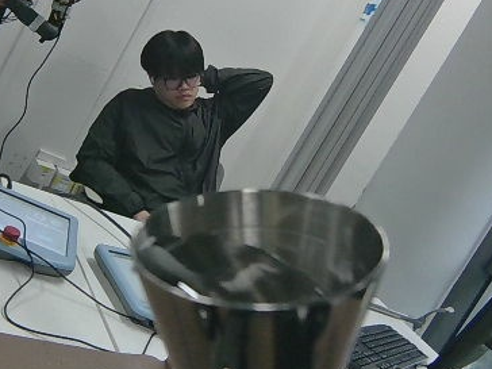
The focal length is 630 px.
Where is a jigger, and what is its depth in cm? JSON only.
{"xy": [258, 321], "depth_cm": 19.3}
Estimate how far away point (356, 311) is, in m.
0.199
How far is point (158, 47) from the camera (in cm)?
205.3
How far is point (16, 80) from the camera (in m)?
2.546
